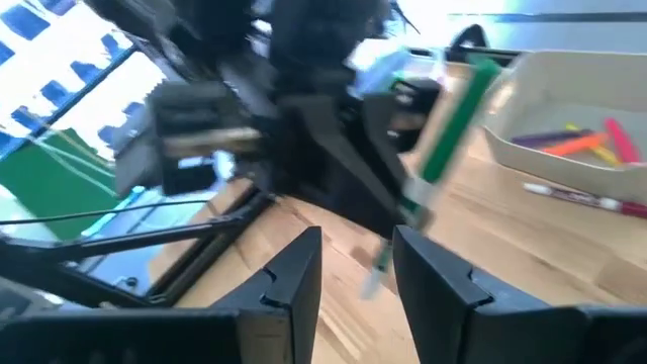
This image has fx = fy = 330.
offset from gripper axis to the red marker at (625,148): 31.9cm to the right; 3.6cm down
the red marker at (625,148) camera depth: 36.4cm
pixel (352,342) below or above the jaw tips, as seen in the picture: below
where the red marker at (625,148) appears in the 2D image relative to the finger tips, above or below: above
